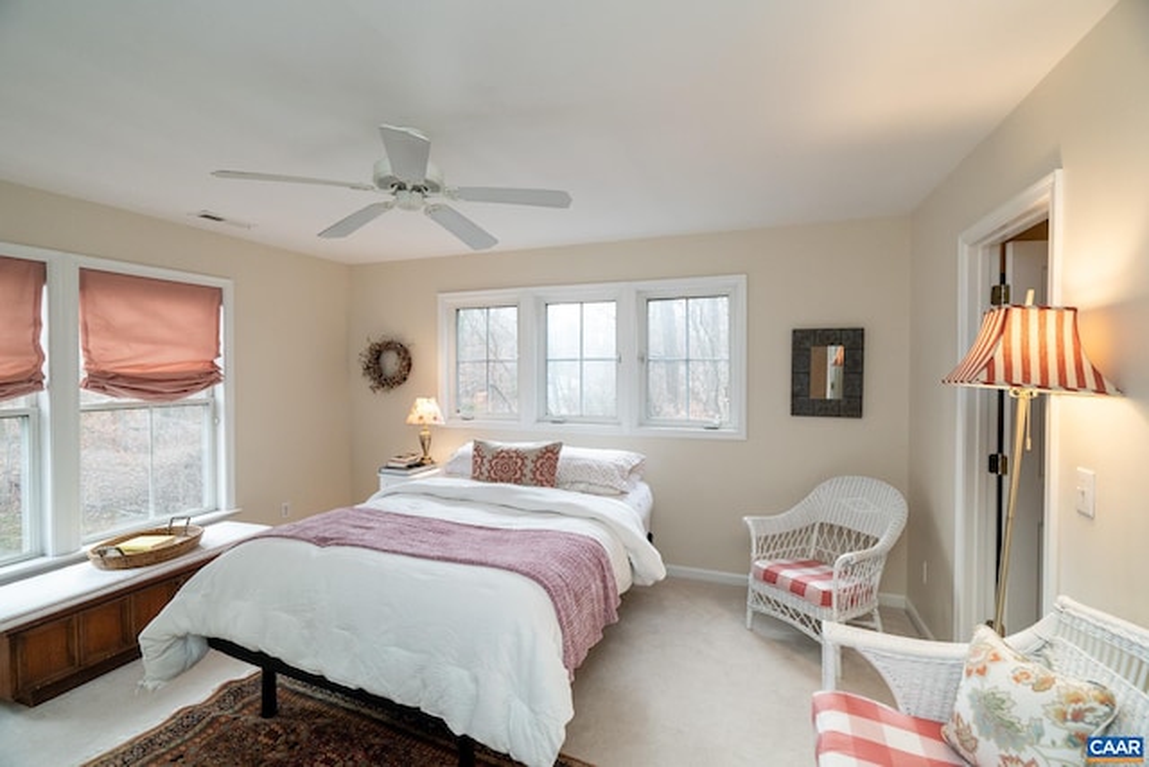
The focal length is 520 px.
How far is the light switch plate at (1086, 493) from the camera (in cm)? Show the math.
Edges: (1085, 468), (1085, 517)
True size ≈ 14.1 cm
Size in the image = 517 − 468 = 49 px
Distance from the camera = focal length × true size ÷ size in the image = 520 × 14.1 ÷ 49 = 149.6 cm
